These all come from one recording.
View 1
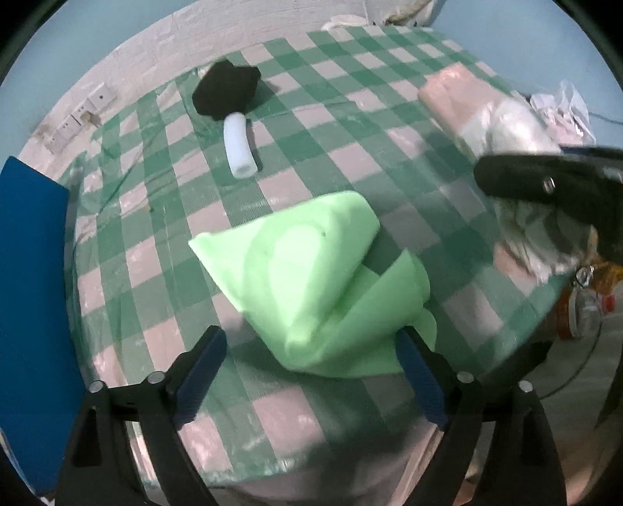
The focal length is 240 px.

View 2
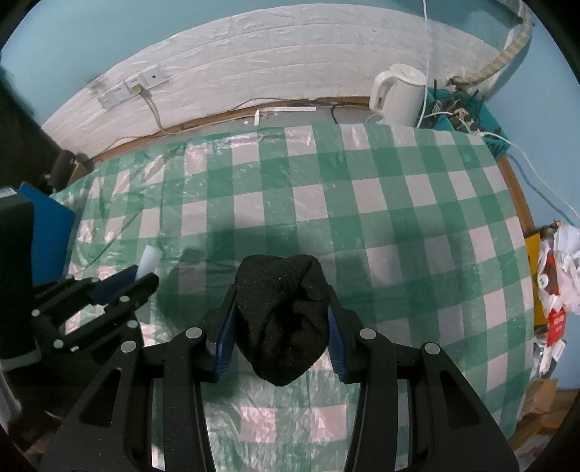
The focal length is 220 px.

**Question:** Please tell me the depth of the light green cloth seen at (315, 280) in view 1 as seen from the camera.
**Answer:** 13.3 centimetres

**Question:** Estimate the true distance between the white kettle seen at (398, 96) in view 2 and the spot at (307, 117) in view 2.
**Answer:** 34.4 centimetres

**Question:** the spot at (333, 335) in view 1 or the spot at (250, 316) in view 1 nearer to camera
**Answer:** the spot at (333, 335) in view 1

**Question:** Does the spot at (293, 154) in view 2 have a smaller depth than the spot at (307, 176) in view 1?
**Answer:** no

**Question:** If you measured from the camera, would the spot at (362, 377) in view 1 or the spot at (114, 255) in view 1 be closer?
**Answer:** the spot at (362, 377) in view 1

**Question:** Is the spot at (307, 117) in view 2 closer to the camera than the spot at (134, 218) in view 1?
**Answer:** no

